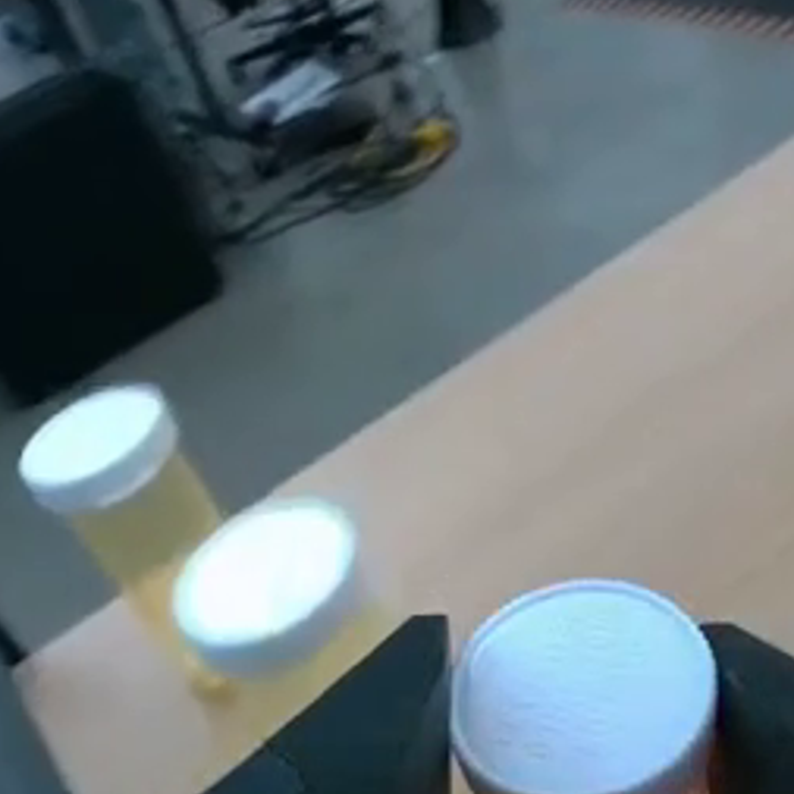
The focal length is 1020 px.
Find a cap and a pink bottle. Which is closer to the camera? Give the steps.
Cap: at (268, 585), depth ≈ 13.4 cm
Pink bottle: at (588, 670), depth ≈ 9.6 cm
Compare the depths: 9.6 < 13.4
Answer: pink bottle
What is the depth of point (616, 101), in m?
2.803
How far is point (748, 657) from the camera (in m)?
0.094
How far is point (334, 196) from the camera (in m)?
2.848
